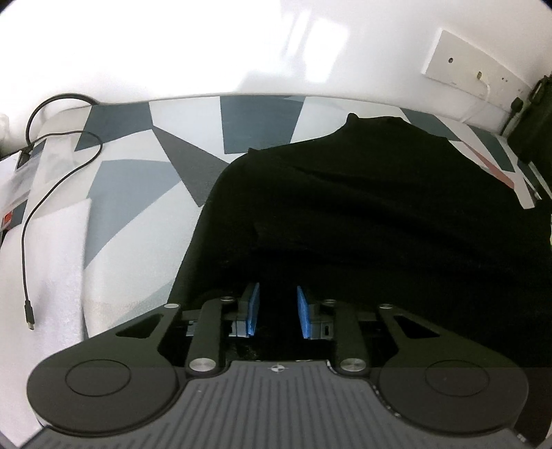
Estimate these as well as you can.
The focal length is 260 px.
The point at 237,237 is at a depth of 172 millimeters.
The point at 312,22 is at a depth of 231 millimeters.
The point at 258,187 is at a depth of 194 millimeters.
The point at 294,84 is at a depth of 304 millimeters.
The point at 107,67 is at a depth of 222 millimeters.
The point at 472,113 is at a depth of 359 millimeters.
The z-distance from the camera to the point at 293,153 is 225 millimeters.
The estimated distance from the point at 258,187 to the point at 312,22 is 224 millimeters.
